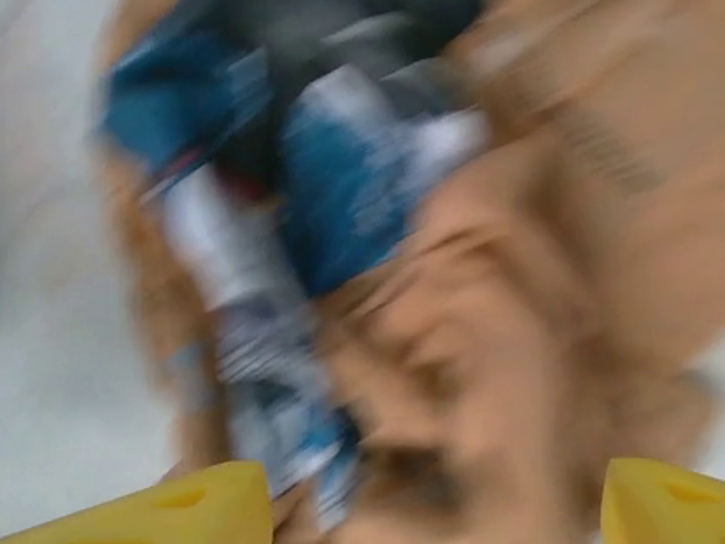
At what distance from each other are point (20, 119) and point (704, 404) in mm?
385

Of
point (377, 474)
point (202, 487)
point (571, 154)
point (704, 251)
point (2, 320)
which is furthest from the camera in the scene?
point (2, 320)

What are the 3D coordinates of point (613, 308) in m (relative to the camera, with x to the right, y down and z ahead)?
(0.083, 0.012, 0.223)

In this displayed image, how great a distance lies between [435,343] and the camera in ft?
0.778

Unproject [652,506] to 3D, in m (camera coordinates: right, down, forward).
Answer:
(0.032, 0.026, 0.074)

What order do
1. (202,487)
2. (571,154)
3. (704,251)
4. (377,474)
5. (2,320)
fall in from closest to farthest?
(202,487) → (704,251) → (571,154) → (377,474) → (2,320)

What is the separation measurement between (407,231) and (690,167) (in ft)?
0.326

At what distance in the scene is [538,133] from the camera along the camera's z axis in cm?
22.9

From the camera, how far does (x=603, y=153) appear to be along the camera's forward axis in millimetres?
219

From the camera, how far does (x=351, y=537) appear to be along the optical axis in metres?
0.237

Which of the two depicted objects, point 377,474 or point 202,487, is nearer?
point 202,487

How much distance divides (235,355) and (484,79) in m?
0.139

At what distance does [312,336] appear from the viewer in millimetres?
269

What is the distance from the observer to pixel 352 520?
0.783 ft

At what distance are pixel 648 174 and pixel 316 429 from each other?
0.152 m

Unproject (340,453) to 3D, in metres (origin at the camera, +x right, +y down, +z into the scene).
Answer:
(-0.008, 0.069, 0.266)

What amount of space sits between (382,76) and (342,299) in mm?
91

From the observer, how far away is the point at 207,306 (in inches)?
11.36

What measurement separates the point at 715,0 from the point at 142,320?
0.287 meters

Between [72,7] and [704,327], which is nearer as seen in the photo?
[704,327]

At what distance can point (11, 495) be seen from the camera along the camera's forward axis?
1.489ft

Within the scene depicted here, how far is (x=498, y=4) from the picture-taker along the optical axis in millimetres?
233
